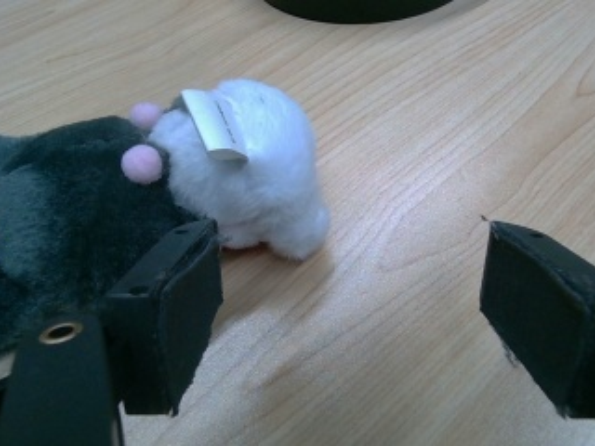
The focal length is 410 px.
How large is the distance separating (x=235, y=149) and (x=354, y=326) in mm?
68

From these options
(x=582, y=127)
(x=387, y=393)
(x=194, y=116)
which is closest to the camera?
(x=194, y=116)

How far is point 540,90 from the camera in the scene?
0.595 feet

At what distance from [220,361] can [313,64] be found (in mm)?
154

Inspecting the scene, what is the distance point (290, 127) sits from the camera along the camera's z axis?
115 millimetres

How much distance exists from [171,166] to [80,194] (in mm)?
25

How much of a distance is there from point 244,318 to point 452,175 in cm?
9.8

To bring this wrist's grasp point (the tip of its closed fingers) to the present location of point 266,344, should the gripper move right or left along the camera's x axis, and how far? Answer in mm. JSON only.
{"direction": "left", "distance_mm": 24}

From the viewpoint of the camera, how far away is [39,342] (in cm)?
6.3

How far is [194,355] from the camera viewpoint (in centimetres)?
8.1

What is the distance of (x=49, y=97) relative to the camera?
8.57 inches

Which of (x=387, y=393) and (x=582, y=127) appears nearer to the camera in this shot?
(x=387, y=393)

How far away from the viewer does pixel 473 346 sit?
4.80 inches

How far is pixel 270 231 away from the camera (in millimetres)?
126

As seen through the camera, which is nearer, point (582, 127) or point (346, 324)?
point (346, 324)

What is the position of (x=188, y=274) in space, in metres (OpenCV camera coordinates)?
(-0.021, 0.010, 0.077)

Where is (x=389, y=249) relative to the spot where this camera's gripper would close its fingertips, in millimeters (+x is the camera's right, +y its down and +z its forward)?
(19, 2, 31)

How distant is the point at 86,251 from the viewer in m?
0.11

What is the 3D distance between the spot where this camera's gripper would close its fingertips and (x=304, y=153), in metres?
0.03

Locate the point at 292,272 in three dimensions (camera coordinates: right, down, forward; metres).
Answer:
(-0.002, 0.017, 0.144)

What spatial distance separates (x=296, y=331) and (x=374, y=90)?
123mm

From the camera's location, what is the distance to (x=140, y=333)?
67 millimetres

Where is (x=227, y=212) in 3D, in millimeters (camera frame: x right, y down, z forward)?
(-20, -3, 117)

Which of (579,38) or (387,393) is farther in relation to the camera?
(579,38)

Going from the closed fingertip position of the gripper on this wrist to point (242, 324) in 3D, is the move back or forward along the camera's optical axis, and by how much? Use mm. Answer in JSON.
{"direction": "forward", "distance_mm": 22}

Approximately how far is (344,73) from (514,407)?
0.533ft

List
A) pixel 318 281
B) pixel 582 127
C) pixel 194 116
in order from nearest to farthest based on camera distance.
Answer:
pixel 194 116 < pixel 318 281 < pixel 582 127
